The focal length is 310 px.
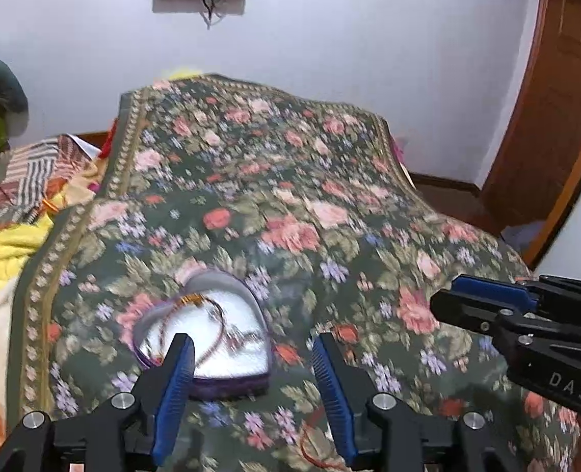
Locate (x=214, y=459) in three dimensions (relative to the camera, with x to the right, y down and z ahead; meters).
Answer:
(-0.042, 0.131, 0.147)

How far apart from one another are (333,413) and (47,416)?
82mm

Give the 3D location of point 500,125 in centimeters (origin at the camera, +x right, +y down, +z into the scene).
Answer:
(150.8, -80.6, 176.2)

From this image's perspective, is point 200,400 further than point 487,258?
No

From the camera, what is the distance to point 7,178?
0.632 m

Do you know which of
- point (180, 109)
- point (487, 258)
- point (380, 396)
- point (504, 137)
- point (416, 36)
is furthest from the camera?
point (504, 137)

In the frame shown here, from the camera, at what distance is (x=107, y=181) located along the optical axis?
0.462m

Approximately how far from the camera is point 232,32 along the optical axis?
3.853ft

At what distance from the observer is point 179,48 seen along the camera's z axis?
115.7 centimetres

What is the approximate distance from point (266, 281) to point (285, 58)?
1.362 meters

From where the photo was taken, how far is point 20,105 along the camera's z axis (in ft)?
3.226

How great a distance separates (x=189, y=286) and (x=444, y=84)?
1913 mm

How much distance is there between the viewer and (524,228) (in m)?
1.377

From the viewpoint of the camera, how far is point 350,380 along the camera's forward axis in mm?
87

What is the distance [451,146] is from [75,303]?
7.156ft

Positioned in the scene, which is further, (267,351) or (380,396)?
(267,351)

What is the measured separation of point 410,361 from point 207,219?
23.6 centimetres

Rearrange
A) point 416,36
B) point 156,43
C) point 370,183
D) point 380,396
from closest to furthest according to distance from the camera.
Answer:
1. point 380,396
2. point 370,183
3. point 156,43
4. point 416,36

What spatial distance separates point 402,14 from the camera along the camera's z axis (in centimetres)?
124.5

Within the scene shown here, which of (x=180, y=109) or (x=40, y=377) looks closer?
(x=40, y=377)

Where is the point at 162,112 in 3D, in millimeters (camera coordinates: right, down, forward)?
(-257, -262, 578)

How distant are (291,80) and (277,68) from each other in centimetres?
9.5

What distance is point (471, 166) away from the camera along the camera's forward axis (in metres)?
2.008
